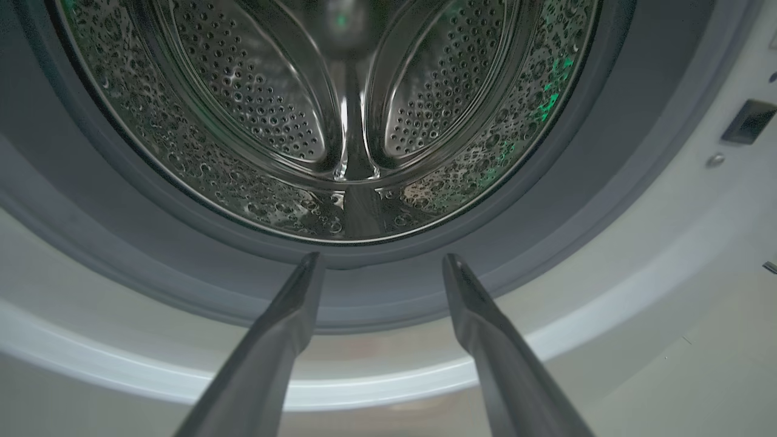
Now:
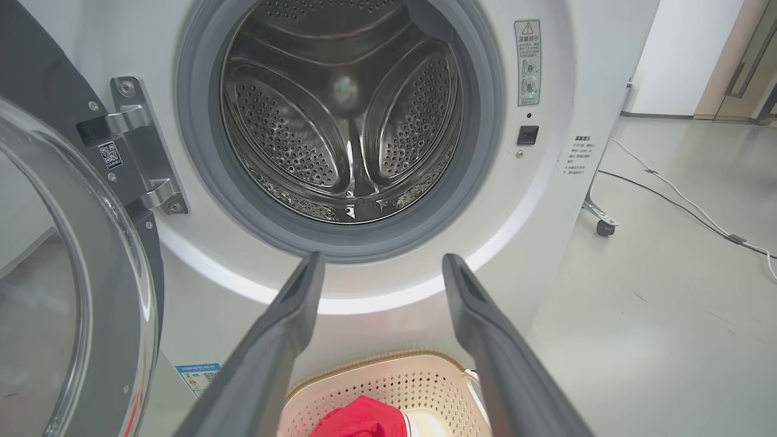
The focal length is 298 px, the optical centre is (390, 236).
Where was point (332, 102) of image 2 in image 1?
[324, 33]
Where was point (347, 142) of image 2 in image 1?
[341, 98]
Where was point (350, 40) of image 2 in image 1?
out of view
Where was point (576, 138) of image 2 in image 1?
out of view
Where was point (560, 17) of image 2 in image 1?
out of view
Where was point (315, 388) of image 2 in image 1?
out of view
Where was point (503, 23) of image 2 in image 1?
out of view
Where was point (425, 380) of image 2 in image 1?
out of view
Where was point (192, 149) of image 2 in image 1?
out of view
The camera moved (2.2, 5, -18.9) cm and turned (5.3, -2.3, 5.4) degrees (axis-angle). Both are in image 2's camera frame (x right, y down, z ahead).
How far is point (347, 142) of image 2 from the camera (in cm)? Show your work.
Match in image 1: (341, 98)
Lens distortion: small
With the camera's turn undone = (341, 98) rotated by (-5.3, 2.3, -5.4) degrees = (344, 135)
Parallax in y = 135 - 142 = -7 px, too small to triangulate
Depth by eye ≈ 65.1 cm
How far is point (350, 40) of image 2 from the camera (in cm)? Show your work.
Match in image 1: out of view, so can't triangulate
Depth by eye ≈ 53.6 cm
